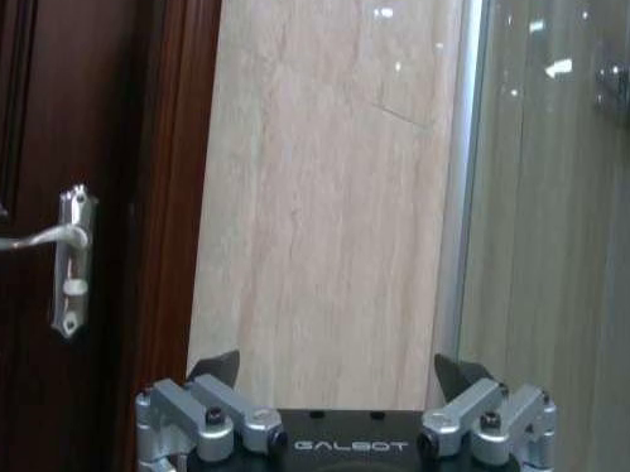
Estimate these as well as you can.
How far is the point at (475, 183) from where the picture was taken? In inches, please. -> About 32.2 in
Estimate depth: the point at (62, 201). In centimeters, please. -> About 52.6 cm
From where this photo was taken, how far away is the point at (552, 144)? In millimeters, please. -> About 717 mm
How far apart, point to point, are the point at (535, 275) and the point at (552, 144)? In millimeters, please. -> About 175 mm
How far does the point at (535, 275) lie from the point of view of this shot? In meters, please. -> About 0.714 m
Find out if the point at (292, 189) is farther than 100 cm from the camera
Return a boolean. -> False
